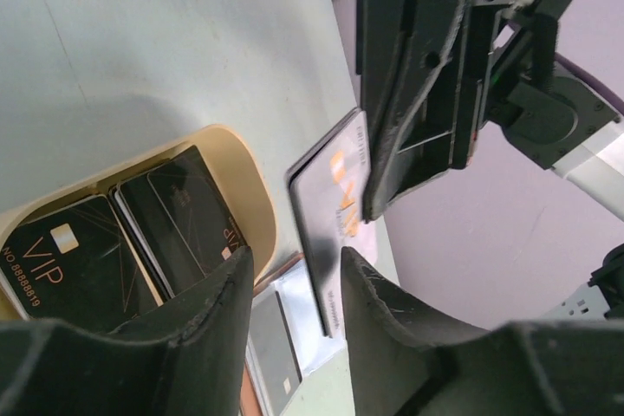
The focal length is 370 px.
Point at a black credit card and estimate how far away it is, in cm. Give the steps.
Pixel: (72, 276)
Opposite edges: (14, 303), (130, 245)
Apparent span = √((130 − 14)² + (303 − 245)²) = 130 px
Actual span ≈ 5.4 cm
Depth = focal length × actual span / apparent span = 370 × 5.4 / 130 = 15.4 cm
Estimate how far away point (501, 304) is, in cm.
79.1
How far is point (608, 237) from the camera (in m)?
0.695
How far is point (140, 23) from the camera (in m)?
0.257
